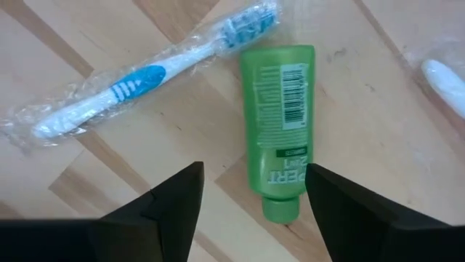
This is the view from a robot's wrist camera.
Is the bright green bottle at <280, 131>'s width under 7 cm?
yes
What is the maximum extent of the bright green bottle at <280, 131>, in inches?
approximately 3.9 in
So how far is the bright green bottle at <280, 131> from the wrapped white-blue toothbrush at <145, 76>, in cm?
approximately 7.9 cm
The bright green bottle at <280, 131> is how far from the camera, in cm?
approximately 12.1 cm
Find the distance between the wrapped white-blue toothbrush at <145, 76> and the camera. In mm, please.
approximately 130 mm
